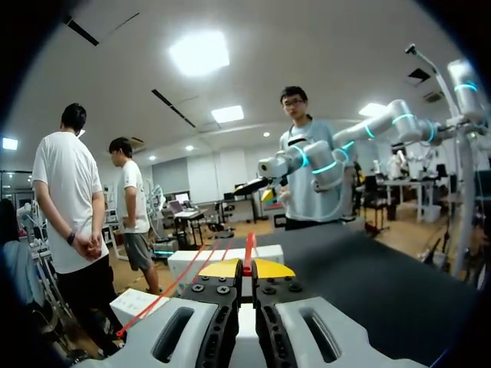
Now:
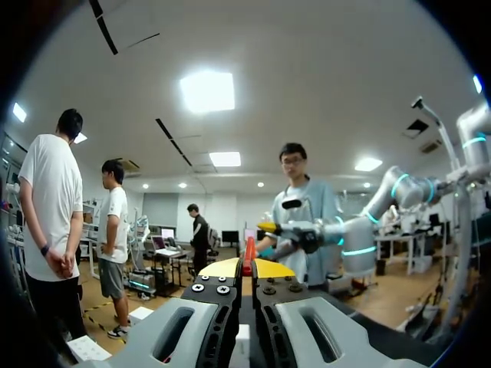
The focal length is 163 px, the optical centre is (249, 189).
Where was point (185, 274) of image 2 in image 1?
[205, 233]
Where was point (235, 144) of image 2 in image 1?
[235, 98]
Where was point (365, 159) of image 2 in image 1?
[368, 105]
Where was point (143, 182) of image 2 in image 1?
[149, 155]
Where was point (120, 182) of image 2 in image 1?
[130, 156]
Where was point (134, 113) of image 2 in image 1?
[129, 91]
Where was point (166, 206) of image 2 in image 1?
[176, 172]
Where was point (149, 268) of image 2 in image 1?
[170, 235]
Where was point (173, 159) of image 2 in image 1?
[175, 124]
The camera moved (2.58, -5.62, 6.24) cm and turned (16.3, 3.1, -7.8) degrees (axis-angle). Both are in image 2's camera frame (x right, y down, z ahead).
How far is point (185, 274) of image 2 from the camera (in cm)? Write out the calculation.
In image 1: (205, 233)
Lens distortion: too large to triangulate
Depth by eye ≈ 334.9 cm
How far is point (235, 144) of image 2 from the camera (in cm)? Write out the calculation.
In image 1: (235, 98)
Lens distortion: too large to triangulate
Depth by eye ≈ 285.1 cm
